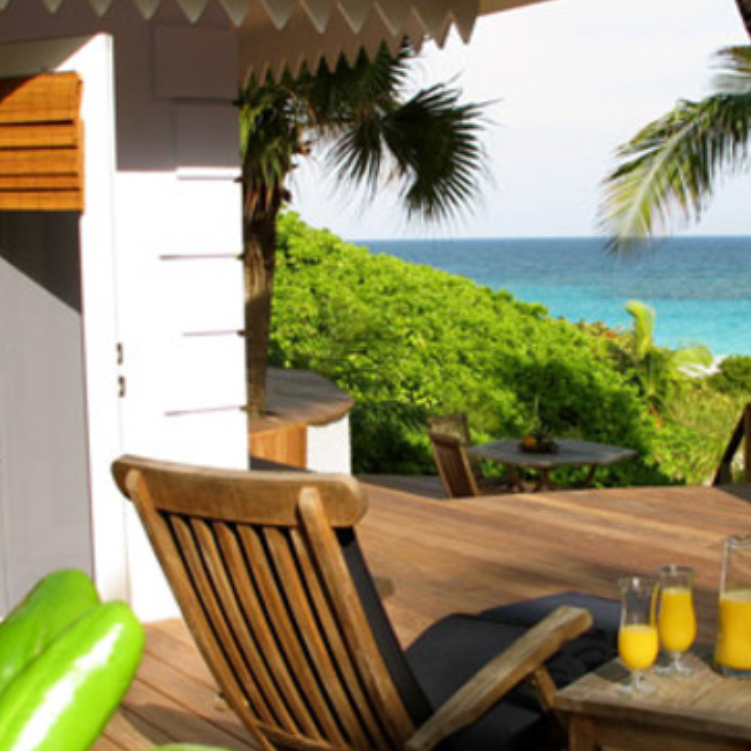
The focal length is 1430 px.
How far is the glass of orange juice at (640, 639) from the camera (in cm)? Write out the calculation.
Endpoints: (637, 576), (637, 689)
True span: about 21.3 cm
Span in the image = 689 - 576 = 113 px
Depth = focal length * true span / span in the image = 1430 * 21.3 / 113 = 269.5 cm
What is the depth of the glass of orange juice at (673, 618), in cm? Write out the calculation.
Endpoints: (674, 564), (678, 671)
True span: about 21.0 cm
Span in the image = sqrt((678 - 674)^2 + (671 - 564)^2) = 107 px
Depth = focal length * true span / span in the image = 1430 * 21.0 / 107 = 280.7 cm
